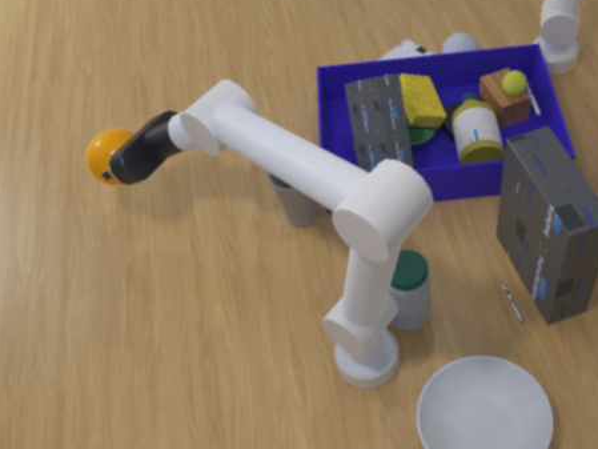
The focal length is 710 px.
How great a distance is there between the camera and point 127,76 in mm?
1403

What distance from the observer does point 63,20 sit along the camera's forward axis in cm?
154.5

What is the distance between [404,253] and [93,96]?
0.748 meters

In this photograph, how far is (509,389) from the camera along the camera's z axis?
0.878 meters

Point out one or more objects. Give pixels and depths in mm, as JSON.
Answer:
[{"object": "bowl", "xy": [484, 420], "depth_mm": 870}, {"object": "box", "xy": [552, 224], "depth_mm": 819}, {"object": "ball", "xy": [514, 83], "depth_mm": 1115}, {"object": "bottle", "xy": [477, 132], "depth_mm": 1062}]

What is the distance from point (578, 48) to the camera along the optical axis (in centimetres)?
122.1

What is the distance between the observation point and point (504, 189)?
94.8 cm

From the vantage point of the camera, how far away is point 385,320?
846 mm

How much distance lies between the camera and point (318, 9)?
1.447 metres

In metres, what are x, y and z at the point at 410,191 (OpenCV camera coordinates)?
(0.099, -0.030, 0.622)

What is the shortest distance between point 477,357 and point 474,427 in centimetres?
8.7

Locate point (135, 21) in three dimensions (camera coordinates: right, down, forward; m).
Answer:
(-0.327, -0.410, 1.508)

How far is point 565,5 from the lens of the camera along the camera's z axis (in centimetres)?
113.7

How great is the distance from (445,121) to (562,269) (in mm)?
415
